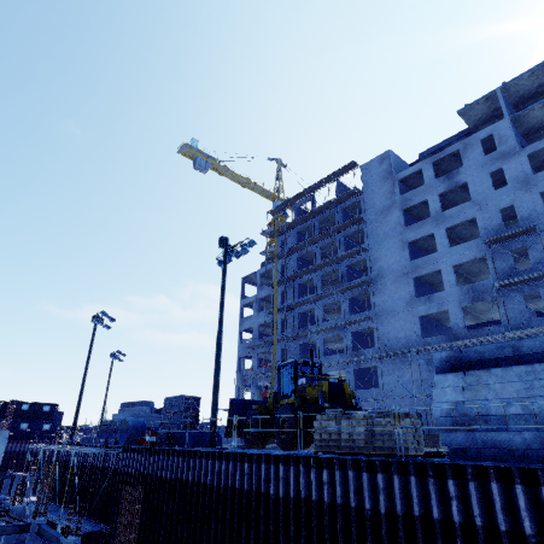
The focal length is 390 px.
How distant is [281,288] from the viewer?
53.7m

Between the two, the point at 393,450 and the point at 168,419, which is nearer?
the point at 393,450

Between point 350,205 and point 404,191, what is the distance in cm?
703

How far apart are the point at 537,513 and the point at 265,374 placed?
41430 mm

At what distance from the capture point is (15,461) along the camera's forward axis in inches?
1818

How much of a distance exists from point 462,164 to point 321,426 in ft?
124

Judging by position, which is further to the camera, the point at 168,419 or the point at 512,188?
the point at 512,188

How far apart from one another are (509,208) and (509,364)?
30.3 m

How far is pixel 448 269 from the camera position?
3649cm

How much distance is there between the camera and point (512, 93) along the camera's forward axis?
38.3 m

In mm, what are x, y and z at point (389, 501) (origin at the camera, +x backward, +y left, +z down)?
(-10717, -3175, 6238)

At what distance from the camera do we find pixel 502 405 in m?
9.88

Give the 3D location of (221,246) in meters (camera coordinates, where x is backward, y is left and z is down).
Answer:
(-22.24, 2.95, -1.47)

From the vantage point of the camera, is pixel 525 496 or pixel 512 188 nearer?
pixel 525 496

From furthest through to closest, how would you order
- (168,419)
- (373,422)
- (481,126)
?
1. (481,126)
2. (168,419)
3. (373,422)

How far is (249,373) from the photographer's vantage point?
177ft

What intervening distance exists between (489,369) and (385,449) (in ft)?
13.5

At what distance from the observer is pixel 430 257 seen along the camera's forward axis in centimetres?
3819

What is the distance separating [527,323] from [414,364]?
1000 cm

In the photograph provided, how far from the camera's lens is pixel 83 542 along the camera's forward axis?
23.9 metres

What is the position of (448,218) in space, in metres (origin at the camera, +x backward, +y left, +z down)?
(-37.90, -17.12, -5.19)

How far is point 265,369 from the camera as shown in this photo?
51459 mm

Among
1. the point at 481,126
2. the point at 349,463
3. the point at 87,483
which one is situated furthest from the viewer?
the point at 481,126
